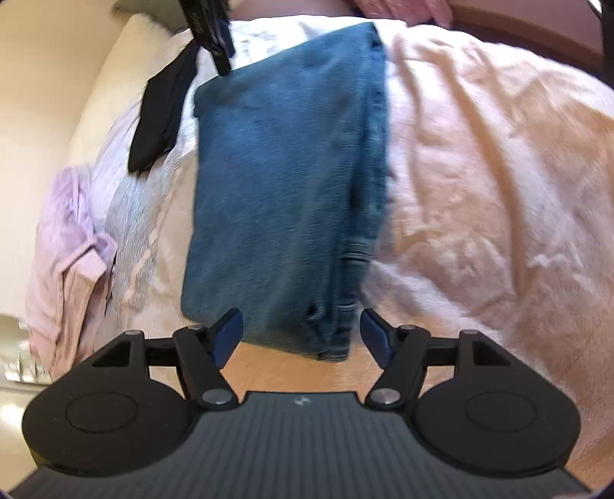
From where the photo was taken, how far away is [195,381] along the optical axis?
0.065 m

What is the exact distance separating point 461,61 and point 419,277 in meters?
0.168

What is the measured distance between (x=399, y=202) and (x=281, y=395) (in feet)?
0.518

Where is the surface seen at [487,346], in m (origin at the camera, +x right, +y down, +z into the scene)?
(0.060, 0.032, 0.075)

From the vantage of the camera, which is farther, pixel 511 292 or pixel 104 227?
pixel 104 227

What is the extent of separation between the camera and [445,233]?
16.4cm

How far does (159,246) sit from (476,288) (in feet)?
1.590

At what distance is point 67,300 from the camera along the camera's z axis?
0.591 m

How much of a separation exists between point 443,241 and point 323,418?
0.145 meters

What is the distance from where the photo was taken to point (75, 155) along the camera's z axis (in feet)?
2.461

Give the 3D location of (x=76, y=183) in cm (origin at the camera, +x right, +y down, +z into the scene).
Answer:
(-74.2, -21.3, 69.9)

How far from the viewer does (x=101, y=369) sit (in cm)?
6.1

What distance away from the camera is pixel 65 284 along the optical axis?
0.568 metres

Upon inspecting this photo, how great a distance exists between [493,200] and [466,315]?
73 mm

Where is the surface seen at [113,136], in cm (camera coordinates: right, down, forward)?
(-60.9, -35.9, 71.4)

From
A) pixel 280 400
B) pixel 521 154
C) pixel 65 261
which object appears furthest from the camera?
pixel 65 261

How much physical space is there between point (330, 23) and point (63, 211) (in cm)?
83.0

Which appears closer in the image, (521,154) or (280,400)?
(280,400)

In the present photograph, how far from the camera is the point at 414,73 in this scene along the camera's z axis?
7.40 inches

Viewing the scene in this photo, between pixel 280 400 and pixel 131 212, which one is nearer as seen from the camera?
pixel 280 400

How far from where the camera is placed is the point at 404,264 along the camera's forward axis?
17.8cm

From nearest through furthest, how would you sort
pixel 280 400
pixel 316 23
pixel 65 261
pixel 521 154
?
pixel 280 400 < pixel 521 154 < pixel 316 23 < pixel 65 261

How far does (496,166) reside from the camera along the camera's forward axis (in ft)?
0.474
